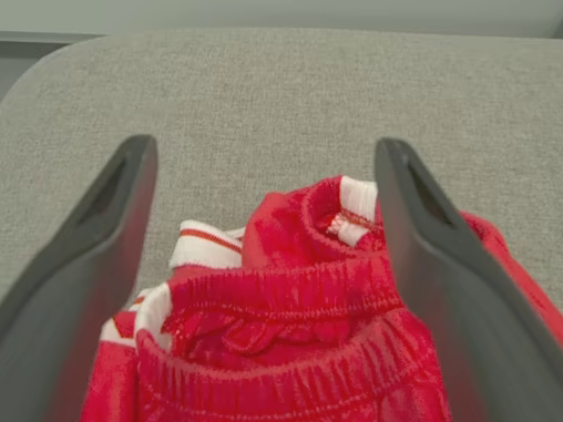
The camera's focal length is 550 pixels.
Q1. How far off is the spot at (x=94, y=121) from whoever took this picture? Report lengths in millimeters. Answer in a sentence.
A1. Relative to the camera, the spot at (x=94, y=121) sits at a depth of 325 mm.

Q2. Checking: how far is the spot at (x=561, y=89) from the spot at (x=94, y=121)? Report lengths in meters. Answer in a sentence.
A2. Measured in 3D, the distance from the spot at (x=561, y=89) to the spot at (x=94, y=121) is 0.283 m.

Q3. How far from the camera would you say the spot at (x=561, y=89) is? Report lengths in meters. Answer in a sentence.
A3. Measured from the camera, the spot at (x=561, y=89) is 0.326 m away.

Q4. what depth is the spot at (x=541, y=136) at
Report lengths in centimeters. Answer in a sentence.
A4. In this image, the depth of the spot at (x=541, y=136) is roughly 30.5 cm.

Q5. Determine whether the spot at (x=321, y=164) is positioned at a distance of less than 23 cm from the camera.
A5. no

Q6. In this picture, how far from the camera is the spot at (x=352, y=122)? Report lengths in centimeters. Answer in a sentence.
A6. The spot at (x=352, y=122) has a depth from the camera of 31.1 cm.

